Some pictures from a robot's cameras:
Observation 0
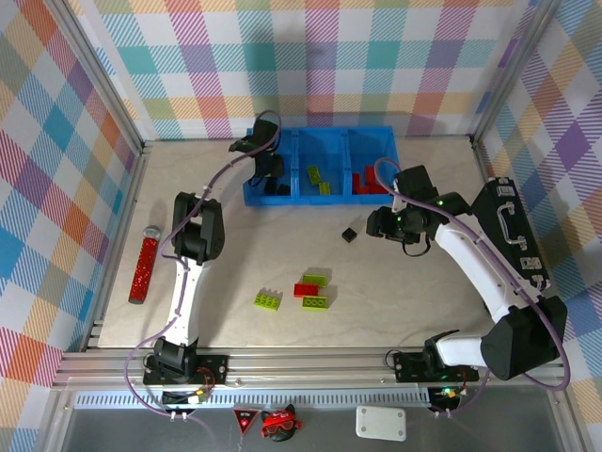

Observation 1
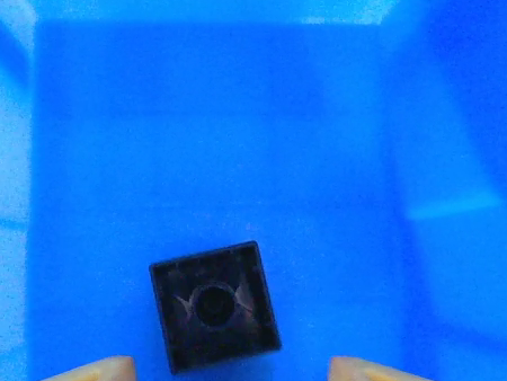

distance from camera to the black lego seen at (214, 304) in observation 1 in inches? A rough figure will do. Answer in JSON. {"estimate_in": 5}
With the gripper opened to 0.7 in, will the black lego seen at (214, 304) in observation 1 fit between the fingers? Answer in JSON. {"estimate": false}
